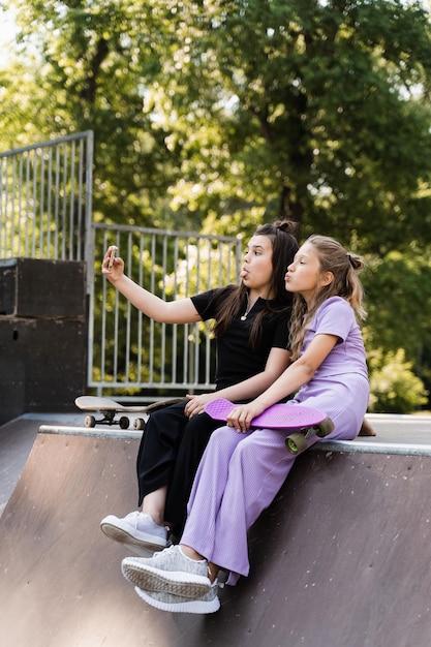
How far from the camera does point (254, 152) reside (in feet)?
60.5

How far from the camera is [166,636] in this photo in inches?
139

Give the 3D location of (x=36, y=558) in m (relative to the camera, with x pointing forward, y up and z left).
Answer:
(4.28, -1.06, 0.81)

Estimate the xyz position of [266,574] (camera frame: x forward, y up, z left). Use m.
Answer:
(3.49, -0.92, -0.19)

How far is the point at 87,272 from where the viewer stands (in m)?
7.82

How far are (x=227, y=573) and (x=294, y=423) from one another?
0.63 m

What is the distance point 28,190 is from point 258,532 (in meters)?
5.13

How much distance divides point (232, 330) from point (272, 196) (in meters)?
16.0

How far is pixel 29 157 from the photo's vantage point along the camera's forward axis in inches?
320

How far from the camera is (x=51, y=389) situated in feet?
24.2

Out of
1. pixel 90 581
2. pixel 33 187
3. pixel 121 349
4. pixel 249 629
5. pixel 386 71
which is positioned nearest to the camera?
pixel 249 629

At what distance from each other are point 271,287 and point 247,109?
15288 millimetres

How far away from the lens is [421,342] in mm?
19578

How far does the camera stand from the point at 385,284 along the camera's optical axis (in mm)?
19109

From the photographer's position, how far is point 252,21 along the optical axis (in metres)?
15.9

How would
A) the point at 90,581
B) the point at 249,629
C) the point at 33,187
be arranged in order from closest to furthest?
the point at 249,629
the point at 90,581
the point at 33,187

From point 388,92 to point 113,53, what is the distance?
23.0 feet

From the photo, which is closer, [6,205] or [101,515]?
[101,515]

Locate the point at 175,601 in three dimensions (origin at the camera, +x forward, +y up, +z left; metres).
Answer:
(3.37, -0.99, 0.14)

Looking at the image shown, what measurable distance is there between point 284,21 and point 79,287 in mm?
9522

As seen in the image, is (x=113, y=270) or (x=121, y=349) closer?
(x=113, y=270)

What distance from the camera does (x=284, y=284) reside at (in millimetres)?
4402

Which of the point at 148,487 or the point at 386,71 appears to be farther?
the point at 386,71
